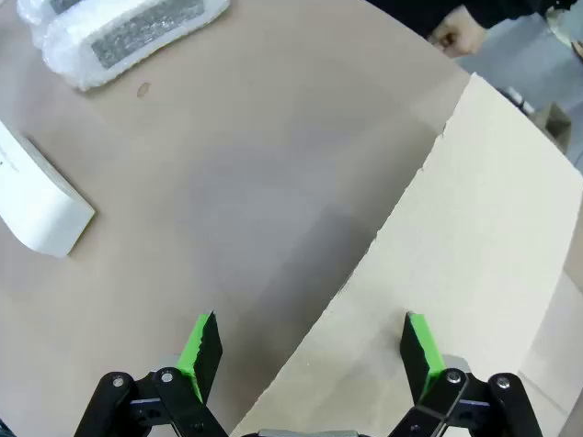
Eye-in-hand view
I need to know: is pixel column 429, row 25 over 22 centimetres from the camera? (Y/N)

Y.

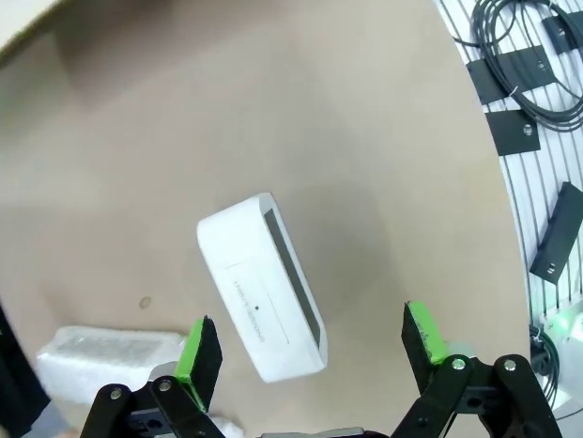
I need to know: is pixel column 332, row 319 over 20 centimetres from the camera? (Y/N)

Y.

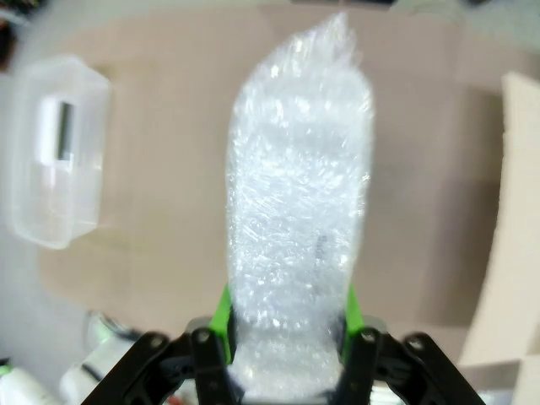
I need to know: is pixel column 60, row 14 over 300 centimetres from the camera? (Y/N)

N.

